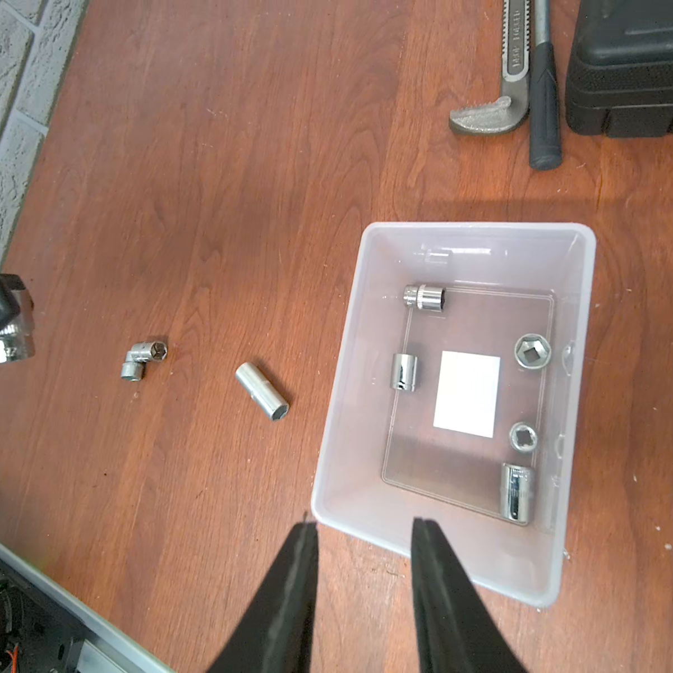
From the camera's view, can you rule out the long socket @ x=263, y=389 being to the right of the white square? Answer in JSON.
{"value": "yes"}

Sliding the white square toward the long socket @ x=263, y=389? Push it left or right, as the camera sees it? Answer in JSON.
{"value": "left"}

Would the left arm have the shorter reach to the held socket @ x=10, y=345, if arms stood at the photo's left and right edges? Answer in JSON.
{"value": "yes"}

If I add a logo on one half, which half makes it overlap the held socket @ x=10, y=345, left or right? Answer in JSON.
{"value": "left"}

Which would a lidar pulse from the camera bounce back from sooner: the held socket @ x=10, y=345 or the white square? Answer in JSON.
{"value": "the held socket"}

